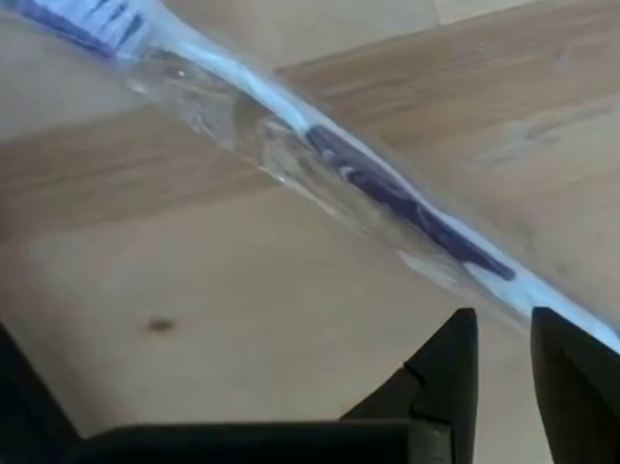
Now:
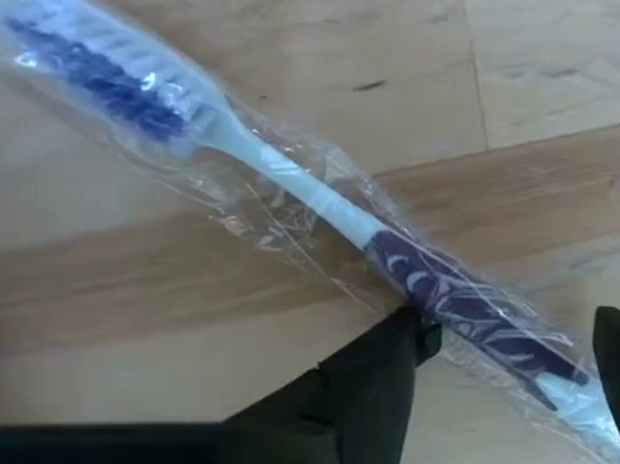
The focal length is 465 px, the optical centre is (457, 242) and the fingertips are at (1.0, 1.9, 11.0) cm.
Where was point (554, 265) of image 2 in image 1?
[511, 137]
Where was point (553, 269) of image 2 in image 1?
[510, 141]
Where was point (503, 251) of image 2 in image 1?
[463, 123]
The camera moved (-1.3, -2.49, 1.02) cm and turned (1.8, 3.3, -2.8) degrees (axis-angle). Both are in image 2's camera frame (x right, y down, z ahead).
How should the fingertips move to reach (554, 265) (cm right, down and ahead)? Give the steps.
Match in image 1: (511, 137)
Lens distortion: small
Without the rotation = (511, 137) rotated by (-1.8, -3.3, 2.8) degrees = (488, 155)
Disparity in y = 155 − 265 = -110 px
Pixels from centre = 155 − 242 = -87 px
Depth = (focal length × move down − pixels from centre × move ahead) / disparity = (465 × (-2.49) − (-87) × 1.02) / (-110) = (-1157.85 − (-88.74)) / (-110) = -1069.11 / (-110) = 9.7 cm
Right of the camera = (x − centre x) × depth / focal length = (554 − 457) × 9.7 / 465 = 2.0 cm
Down from the camera = (y − centre y) × depth / focal length = (265 − 242) × 9.7 / 465 = 0.5 cm
From the fingertips = (right, down, depth) − fingertips = (2.0, 0.5, 9.7) − (1.0, 1.9, 11.0) = (1.0, -1.4, -1.3) cm
Is that point where the fingertips would close? maybe
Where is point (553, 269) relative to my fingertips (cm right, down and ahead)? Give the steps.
Match in image 1: (510, 141)
Lens distortion: small
Without the rotation = (510, 141) rotated by (-1.8, -3.3, 2.8) degrees = (487, 159)
Disparity in y = 159 − 269 = -110 px
Pixels from centre = 159 − 242 = -83 px
Depth = (focal length × move down − pixels from centre × move ahead) / disparity = (465 × (-2.49) − (-83) × 1.02) / (-110) = (-1157.85 − (-84.66)) / (-110) = -1073.19 / (-110) = 9.8 cm
Right of the camera = (x − centre x) × depth / focal length = (553 − 457) × 9.8 / 465 = 2.0 cm
Down from the camera = (y − centre y) × depth / focal length = (269 − 242) × 9.8 / 465 = 0.6 cm
From the fingertips = (right, down, depth) − fingertips = (2.0, 0.6, 9.8) − (1.0, 1.9, 11.0) = (1.0, -1.3, -1.2) cm
Is that point where the fingertips would close? maybe
